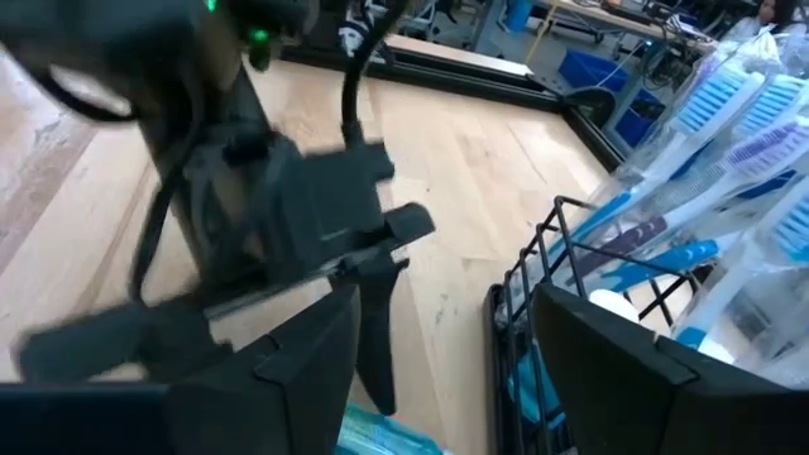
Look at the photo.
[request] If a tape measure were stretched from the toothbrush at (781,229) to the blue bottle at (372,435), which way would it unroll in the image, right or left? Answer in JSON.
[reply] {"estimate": "left"}
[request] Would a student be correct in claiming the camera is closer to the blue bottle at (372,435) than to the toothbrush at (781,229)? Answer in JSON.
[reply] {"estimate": "no"}
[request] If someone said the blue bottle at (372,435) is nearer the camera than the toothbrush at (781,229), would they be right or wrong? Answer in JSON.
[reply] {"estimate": "wrong"}
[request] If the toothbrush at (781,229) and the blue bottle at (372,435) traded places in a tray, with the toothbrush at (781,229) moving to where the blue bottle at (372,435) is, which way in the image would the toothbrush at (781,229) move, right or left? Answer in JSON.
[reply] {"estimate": "left"}
